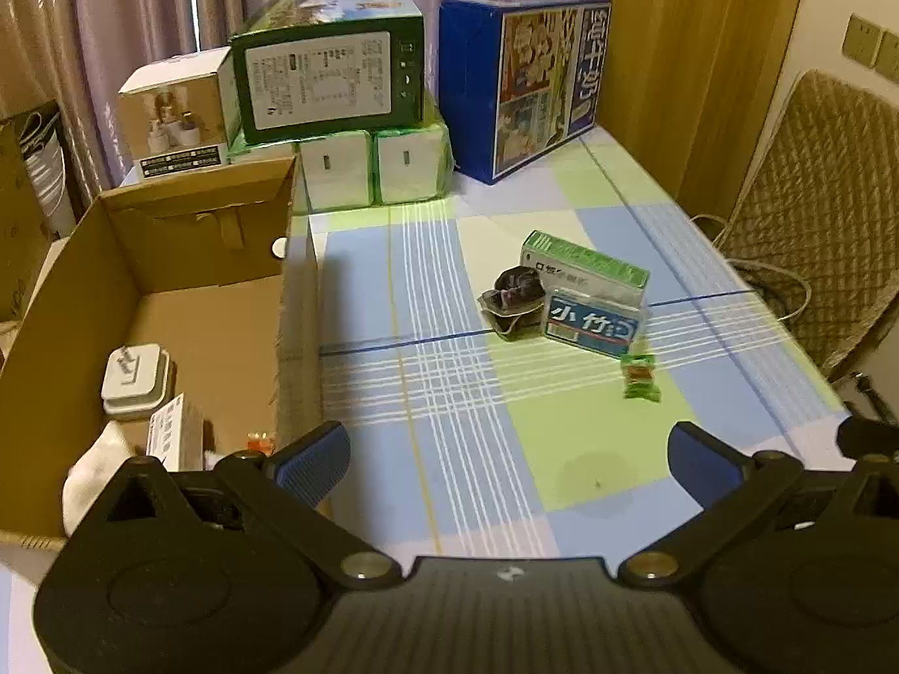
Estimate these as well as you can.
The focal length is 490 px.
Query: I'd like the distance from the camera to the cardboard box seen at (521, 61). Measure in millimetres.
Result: about 532 millimetres
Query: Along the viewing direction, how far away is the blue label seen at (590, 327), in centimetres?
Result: about 41.0 centimetres
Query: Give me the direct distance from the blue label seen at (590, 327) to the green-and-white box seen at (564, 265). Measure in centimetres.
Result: about 5.9 centimetres
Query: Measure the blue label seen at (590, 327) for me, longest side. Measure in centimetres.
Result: about 7.5 centimetres
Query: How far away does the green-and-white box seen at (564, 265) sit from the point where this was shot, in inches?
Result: about 16.8 inches
